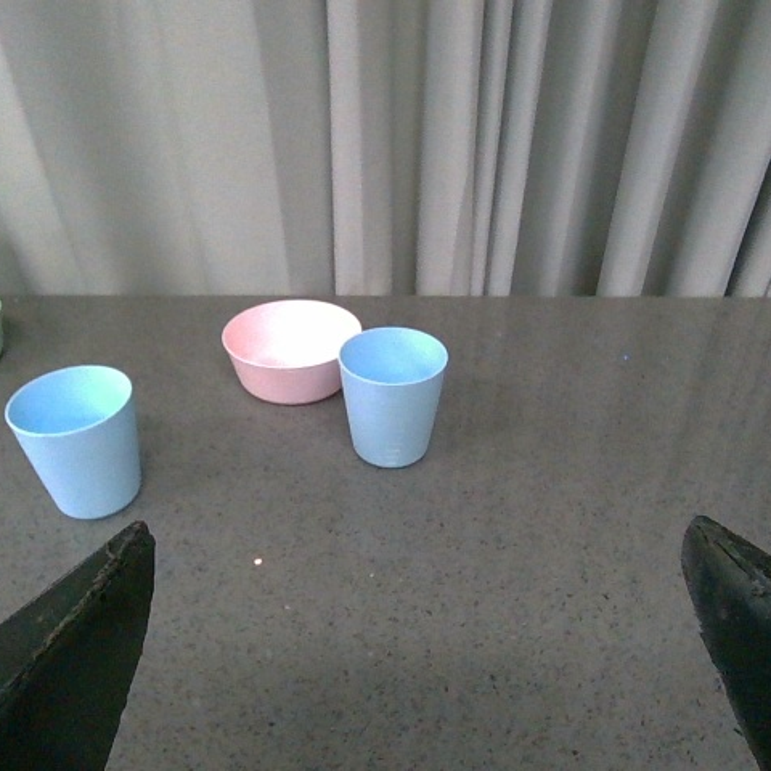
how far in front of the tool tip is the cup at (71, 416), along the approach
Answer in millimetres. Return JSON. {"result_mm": 294}
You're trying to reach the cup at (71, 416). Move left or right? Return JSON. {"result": "left"}
